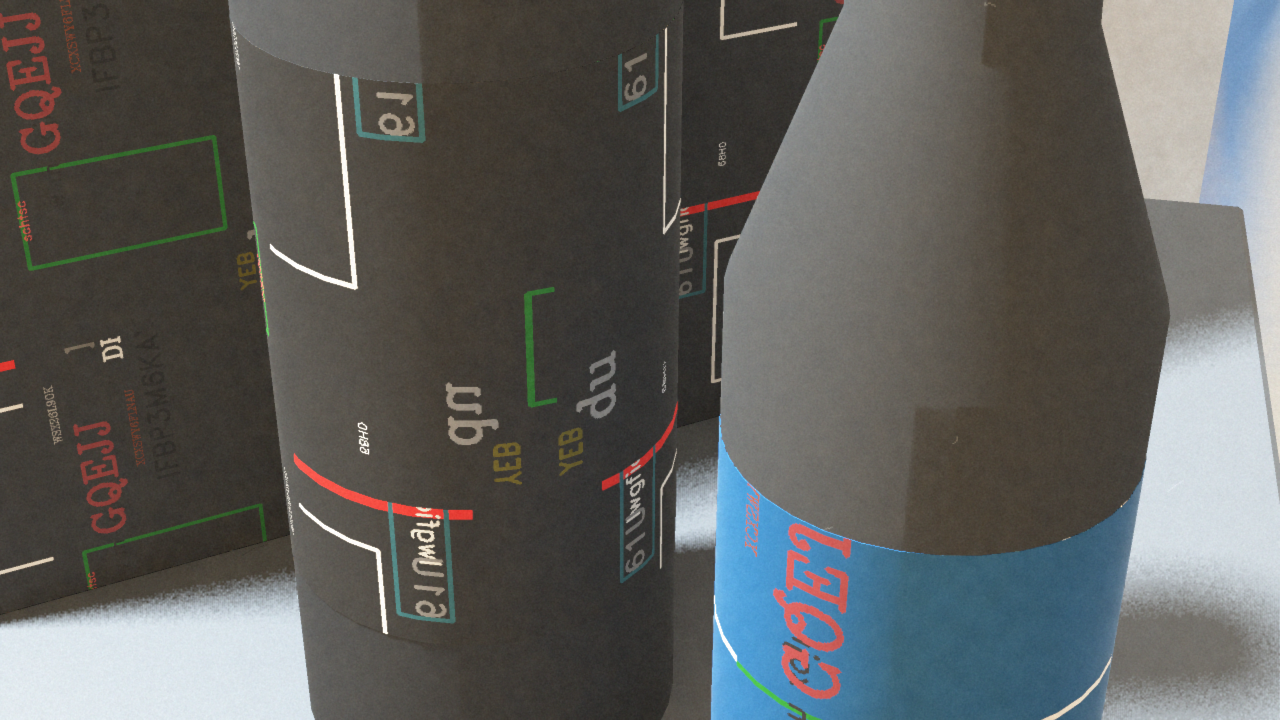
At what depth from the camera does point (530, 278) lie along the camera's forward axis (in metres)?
0.307

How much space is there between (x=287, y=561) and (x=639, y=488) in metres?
0.119

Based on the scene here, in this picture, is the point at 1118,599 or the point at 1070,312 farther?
the point at 1118,599

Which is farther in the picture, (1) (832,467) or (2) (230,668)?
(2) (230,668)

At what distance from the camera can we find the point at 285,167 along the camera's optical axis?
0.305m

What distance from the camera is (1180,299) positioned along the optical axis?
0.534m

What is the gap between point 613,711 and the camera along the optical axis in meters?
0.366

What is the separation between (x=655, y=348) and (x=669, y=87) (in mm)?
48

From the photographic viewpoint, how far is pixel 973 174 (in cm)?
22.6

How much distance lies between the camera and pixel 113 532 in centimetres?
41.6

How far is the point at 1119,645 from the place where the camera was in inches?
15.97

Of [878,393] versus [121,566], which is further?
[121,566]

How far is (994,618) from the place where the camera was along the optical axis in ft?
0.820

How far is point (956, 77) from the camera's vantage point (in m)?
0.224

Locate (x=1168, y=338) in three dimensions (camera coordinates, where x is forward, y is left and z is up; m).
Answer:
(0.516, -0.144, 0.006)

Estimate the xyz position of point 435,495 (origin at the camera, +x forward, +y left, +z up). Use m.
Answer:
(0.327, 0.035, -0.023)

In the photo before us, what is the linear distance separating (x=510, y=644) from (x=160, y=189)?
0.392 feet

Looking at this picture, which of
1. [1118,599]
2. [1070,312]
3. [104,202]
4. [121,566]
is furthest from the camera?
[121,566]

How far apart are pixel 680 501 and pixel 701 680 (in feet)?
0.210

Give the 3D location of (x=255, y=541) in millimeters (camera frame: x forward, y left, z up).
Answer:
(434, 88, -42)

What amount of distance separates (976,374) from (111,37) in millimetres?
205

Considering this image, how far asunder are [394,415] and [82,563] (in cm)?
13.1

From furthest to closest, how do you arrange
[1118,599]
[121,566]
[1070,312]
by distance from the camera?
[121,566]
[1118,599]
[1070,312]
